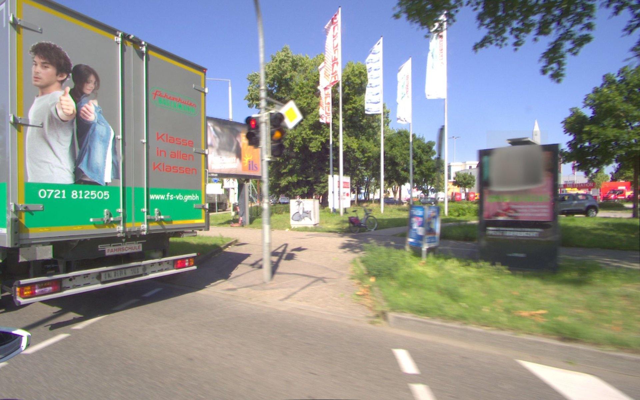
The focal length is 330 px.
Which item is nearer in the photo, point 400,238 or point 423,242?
point 423,242

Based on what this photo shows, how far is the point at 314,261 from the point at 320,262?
29 cm

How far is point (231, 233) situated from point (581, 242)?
1214 cm

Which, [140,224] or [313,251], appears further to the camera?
[313,251]

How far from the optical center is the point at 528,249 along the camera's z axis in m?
6.37

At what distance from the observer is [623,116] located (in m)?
17.4

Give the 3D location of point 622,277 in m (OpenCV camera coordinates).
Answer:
(4.59, 1.05, 4.97)

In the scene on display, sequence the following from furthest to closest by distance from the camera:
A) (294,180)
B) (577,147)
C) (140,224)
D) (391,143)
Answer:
(294,180) → (391,143) → (577,147) → (140,224)

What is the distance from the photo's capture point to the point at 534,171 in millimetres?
6306

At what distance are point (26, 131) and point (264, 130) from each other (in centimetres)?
360

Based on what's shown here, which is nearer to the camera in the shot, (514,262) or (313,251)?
(514,262)

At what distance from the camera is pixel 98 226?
3862 millimetres

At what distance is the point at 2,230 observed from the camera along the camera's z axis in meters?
3.59

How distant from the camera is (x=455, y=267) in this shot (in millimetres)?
6561

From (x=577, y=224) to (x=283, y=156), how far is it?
13.8 metres

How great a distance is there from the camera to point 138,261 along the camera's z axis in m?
6.13

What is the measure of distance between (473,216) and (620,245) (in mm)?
10141

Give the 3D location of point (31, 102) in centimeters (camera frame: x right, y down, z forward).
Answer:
(-289, -100, 327)

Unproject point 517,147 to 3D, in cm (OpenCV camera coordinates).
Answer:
(385, -109, 640)

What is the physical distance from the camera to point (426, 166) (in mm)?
33985

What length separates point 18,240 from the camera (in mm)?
3285

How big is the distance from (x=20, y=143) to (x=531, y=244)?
782cm

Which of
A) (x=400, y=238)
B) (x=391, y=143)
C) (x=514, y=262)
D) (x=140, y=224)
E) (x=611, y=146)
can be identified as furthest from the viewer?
(x=391, y=143)
